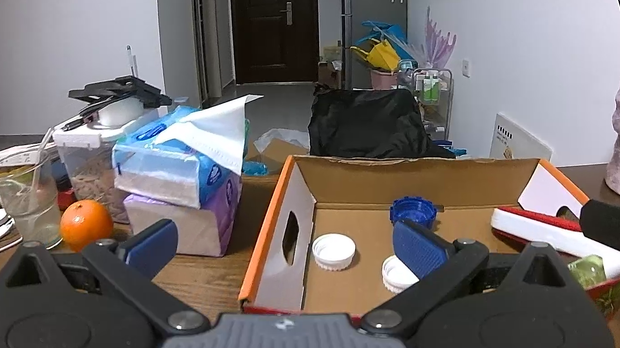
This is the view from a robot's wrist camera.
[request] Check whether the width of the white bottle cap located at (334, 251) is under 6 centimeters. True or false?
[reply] true
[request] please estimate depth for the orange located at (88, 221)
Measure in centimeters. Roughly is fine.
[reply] I'd say 30 centimeters.
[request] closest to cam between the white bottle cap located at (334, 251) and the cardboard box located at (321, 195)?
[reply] The white bottle cap is closer.
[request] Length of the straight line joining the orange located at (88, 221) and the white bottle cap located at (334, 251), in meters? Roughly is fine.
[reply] About 0.25 meters.
